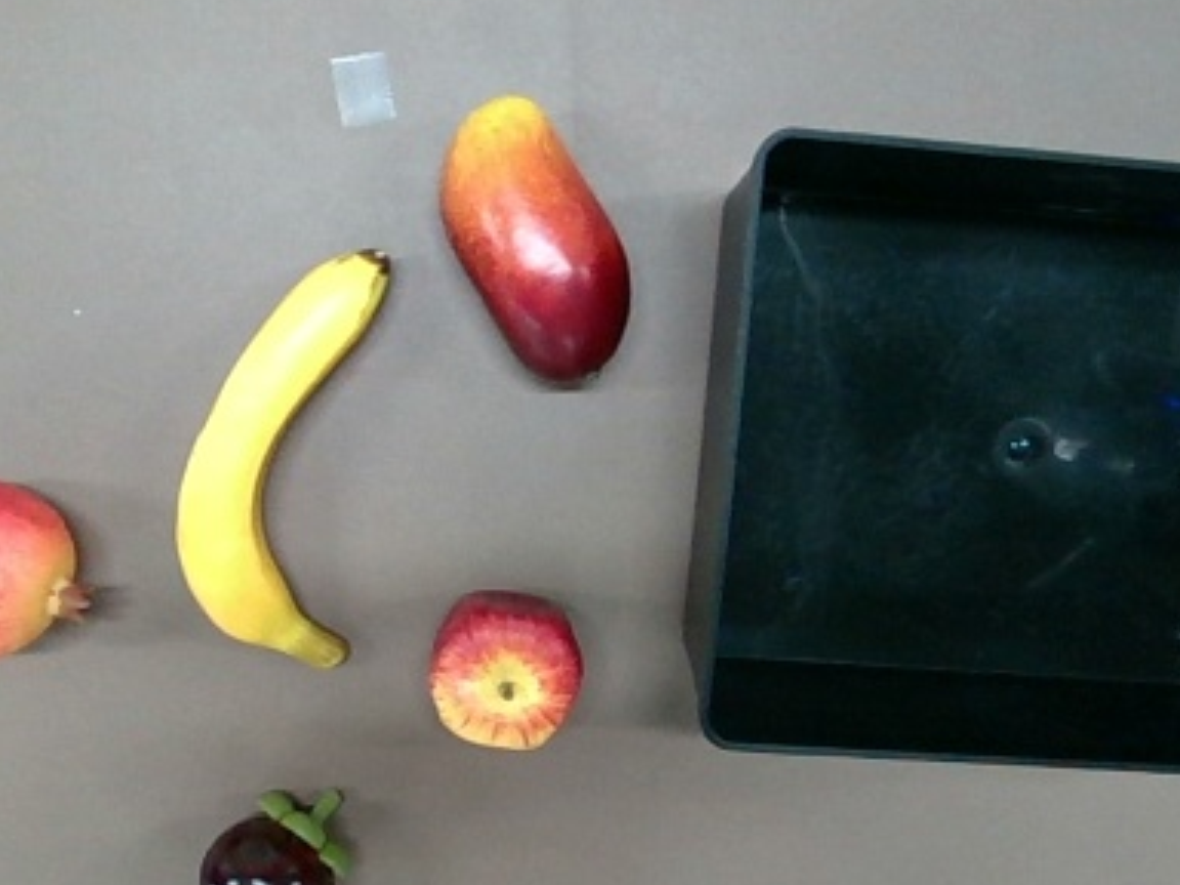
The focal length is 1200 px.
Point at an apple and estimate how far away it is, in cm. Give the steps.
Pixel: (502, 652)
Opposite edges: (507, 591), (507, 748)
Apparent size = 748 - 591 = 157 px
True size: about 6.7 cm
Depth = focal length * true size / apparent size = 1200 * 6.7 / 157 = 51.2 cm
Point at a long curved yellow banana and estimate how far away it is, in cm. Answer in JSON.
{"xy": [311, 330], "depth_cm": 50.3}
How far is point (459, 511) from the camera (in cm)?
55.6
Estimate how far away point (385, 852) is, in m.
0.581
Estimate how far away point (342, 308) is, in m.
0.504
